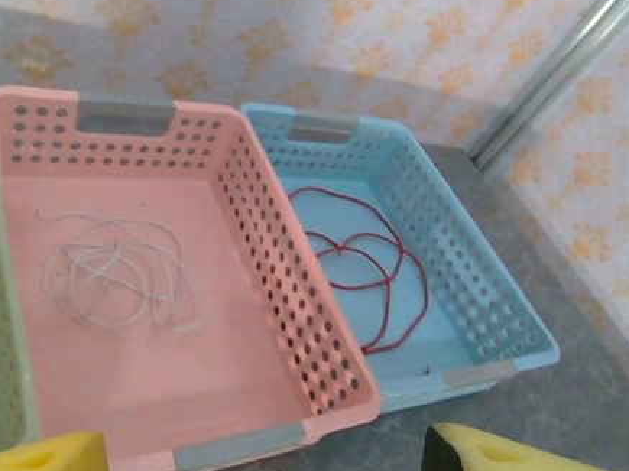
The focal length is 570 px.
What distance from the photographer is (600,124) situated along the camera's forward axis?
76.2 centimetres

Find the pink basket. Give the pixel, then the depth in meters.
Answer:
(265,244), 0.469 meters

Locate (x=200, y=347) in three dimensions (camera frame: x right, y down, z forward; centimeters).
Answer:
(-8.7, 8.5, 42.2)

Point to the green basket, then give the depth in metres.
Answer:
(5, 331), 0.294 metres

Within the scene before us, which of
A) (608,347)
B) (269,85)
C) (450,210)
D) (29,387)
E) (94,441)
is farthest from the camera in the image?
(608,347)

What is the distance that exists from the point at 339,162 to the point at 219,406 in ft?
1.05

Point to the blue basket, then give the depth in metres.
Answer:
[467, 281], 0.562 metres

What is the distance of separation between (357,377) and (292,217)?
13.4cm

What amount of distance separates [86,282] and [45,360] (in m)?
0.07

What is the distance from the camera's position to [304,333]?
42.5 cm

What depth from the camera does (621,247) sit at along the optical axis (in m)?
0.74

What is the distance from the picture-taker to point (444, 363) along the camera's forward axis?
537 millimetres

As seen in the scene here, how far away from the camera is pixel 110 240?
1.469 feet

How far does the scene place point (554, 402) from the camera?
0.58 meters

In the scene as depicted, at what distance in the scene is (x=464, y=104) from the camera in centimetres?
80.1

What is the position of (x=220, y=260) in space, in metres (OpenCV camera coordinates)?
(-0.082, 0.022, 0.489)

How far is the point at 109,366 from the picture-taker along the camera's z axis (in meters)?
0.38

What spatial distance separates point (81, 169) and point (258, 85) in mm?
238

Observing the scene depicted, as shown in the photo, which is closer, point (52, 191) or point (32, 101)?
point (32, 101)

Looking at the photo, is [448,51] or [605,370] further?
[448,51]
